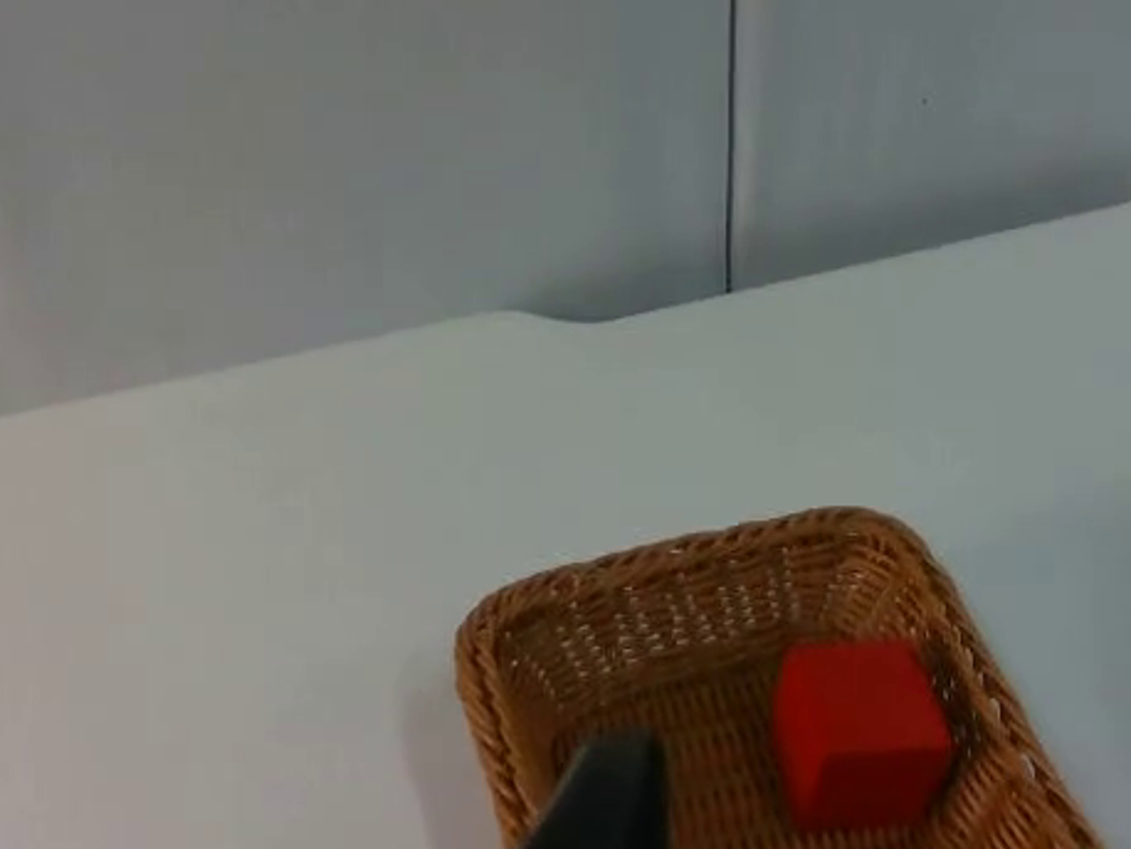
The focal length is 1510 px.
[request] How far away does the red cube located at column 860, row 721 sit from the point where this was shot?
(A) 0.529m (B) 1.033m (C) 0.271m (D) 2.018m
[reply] (A)
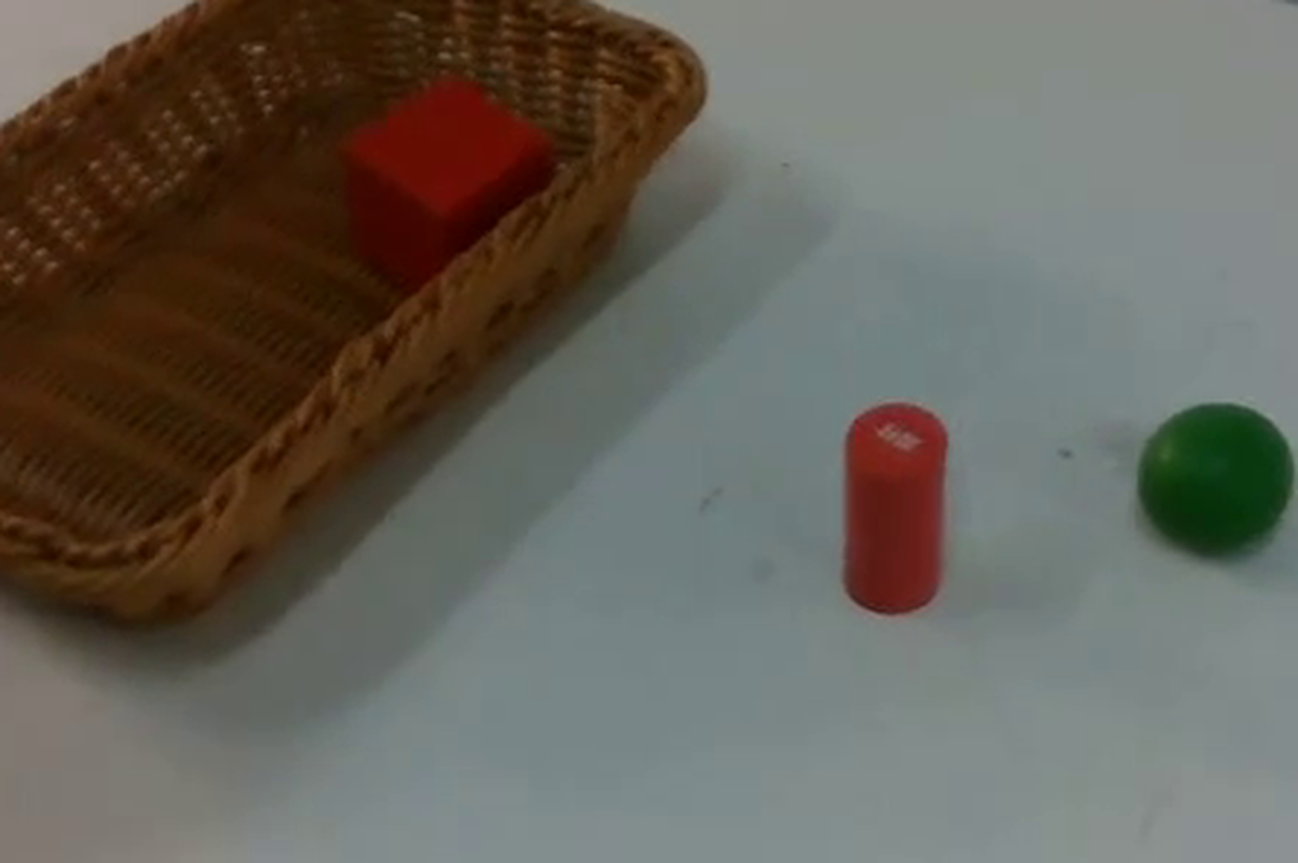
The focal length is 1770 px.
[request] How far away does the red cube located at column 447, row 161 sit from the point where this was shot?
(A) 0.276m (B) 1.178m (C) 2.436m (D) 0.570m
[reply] (D)
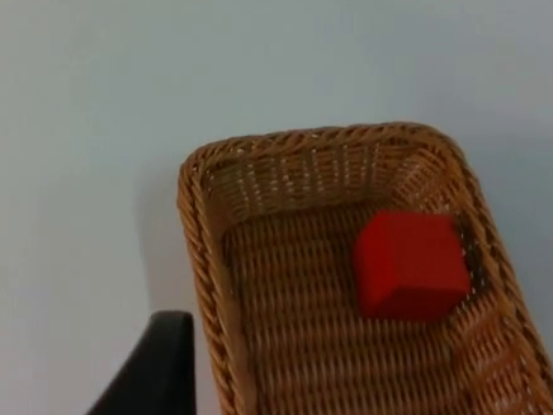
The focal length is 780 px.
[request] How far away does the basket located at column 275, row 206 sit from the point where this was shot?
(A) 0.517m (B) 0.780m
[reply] (A)
